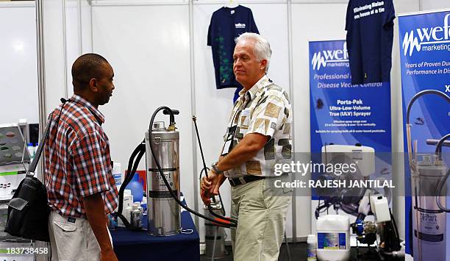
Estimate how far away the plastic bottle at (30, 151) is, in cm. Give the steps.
Edges: (30, 142), (30, 159)
True size ~ 13.5 cm
Size in the image = 159 - 142 = 17 px
Focal length ~ 490 px
Distance = focal length * true size / size in the image = 490 * 13.5 / 17 = 389.1 cm
